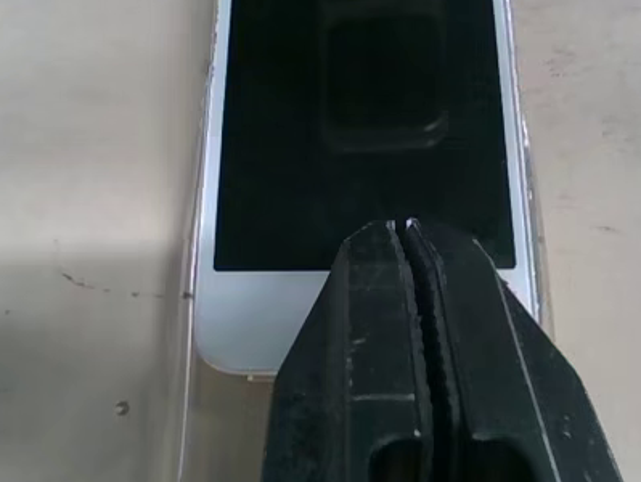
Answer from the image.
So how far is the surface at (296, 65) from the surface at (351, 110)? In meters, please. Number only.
0.014
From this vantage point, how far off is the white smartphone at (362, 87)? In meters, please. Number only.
0.111
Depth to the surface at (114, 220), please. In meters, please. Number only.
0.110
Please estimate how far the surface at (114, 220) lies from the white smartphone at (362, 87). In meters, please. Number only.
0.049
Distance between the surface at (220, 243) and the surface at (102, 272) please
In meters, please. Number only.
0.021
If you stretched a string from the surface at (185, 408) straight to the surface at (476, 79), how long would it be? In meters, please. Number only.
0.073
